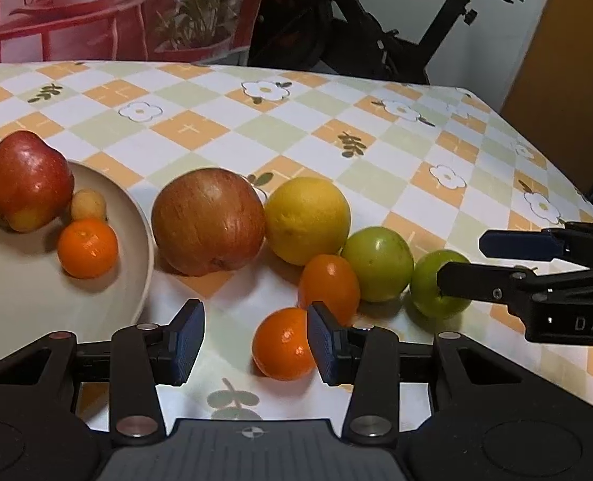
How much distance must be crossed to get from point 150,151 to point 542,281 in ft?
0.981

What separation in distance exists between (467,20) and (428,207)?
39.71 inches

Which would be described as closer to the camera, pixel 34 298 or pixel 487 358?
pixel 487 358

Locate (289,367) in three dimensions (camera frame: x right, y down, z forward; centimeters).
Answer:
(-0.3, 6.1, 18.3)

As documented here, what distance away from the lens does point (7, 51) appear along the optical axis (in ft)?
1.907

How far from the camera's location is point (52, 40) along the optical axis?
662 mm

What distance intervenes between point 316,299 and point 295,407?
0.059m

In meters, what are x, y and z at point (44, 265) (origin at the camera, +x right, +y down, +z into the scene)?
(-0.151, 0.017, 0.205)

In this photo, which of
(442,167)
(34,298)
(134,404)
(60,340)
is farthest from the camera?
(442,167)

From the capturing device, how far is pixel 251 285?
0.244 metres

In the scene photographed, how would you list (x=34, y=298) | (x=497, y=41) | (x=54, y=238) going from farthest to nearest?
(x=497, y=41)
(x=54, y=238)
(x=34, y=298)

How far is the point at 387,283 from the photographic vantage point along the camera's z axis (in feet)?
0.753

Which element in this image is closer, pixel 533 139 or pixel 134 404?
pixel 134 404

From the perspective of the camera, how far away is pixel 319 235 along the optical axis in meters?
0.231

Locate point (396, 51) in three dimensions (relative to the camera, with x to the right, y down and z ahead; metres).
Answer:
(0.329, -0.590, 1.131)

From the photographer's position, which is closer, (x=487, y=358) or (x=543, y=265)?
(x=487, y=358)

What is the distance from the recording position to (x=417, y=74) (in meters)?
1.180

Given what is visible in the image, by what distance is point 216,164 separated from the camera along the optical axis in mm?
320

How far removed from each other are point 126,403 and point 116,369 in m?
0.015

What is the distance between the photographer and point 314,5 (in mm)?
1191

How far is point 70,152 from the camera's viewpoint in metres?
0.288

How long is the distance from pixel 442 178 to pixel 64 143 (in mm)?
364

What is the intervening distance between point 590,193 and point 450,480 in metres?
1.055
